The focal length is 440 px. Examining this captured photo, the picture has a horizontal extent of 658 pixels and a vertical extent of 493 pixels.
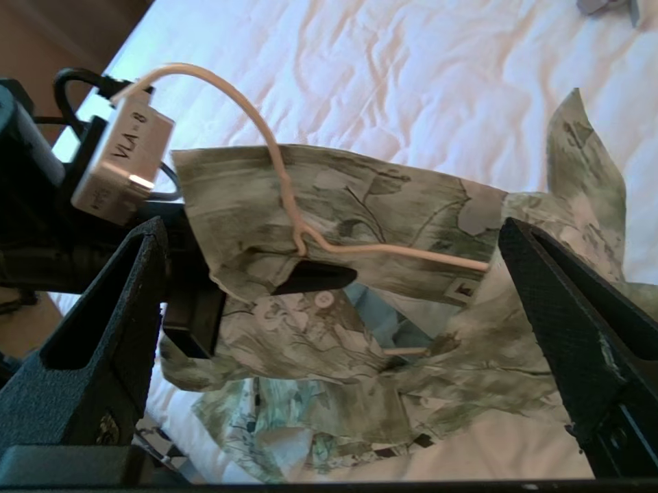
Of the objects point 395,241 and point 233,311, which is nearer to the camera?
point 395,241

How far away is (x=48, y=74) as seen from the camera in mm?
1423

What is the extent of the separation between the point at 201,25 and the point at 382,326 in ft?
2.214

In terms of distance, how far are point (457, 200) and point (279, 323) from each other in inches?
5.35

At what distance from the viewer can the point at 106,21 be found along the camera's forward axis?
4.895ft

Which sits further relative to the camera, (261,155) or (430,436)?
(430,436)

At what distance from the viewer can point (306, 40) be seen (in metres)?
0.719

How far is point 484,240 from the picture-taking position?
25.3 cm

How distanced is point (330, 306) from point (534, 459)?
31.1 cm

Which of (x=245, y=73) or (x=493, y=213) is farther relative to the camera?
(x=245, y=73)

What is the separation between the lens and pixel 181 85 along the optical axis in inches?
31.14

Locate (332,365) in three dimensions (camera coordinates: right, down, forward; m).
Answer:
(0.002, 0.085, 0.312)

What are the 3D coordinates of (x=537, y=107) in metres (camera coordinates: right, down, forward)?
(0.257, -0.173, 0.557)

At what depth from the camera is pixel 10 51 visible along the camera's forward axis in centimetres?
131.7

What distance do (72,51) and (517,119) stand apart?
59.81 inches

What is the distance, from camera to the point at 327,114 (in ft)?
2.191

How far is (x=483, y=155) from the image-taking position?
0.565 meters

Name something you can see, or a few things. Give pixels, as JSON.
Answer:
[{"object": "thin cream hanger", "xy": [412, 252]}]
